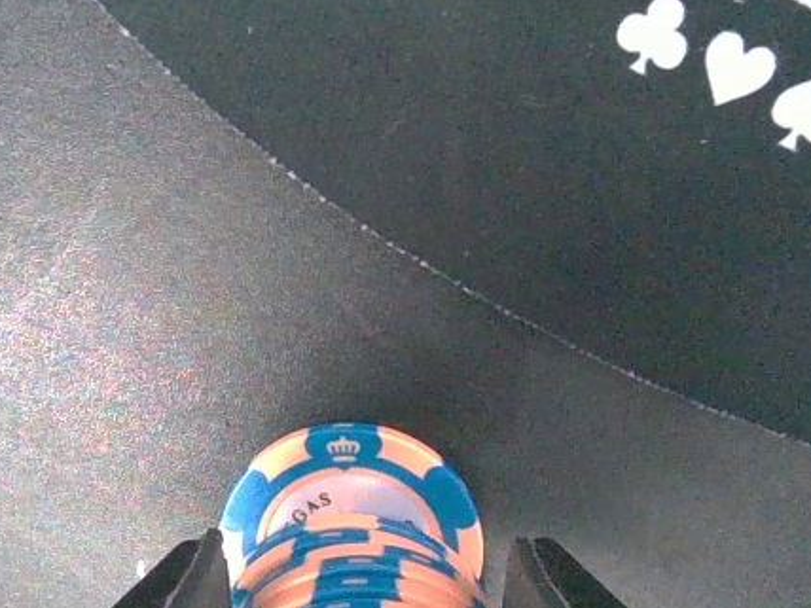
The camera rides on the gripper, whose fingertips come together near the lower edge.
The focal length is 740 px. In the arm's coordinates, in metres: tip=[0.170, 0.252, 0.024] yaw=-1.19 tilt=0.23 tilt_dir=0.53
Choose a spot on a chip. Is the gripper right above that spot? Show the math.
Chip: pixel (340, 468)
Spot straight below the gripper: (368, 578)
Error right in the picture ≈ -0.005 m
Error up in the picture ≈ 0.009 m
Picture right, in the arm's axes = (cos(yaw), sin(yaw)) = (cos(-1.19), sin(-1.19)) = (0.372, -0.928)
Picture up, in the arm's axes = (-sin(yaw), cos(yaw)) = (0.928, 0.372)
Move = error right · picture right + error up · picture up = -0.005 · (0.372, -0.928) + 0.009 · (0.928, 0.372) = (0.006, 0.008) m
Goal = tip + move = (0.170, 0.252) + (0.006, 0.008) = (0.176, 0.260) m
Distance to move = √(0.006² + 0.008²) = 0.010 m
Lined up (within 0.02 m)? 0.010 < 0.02, so yes
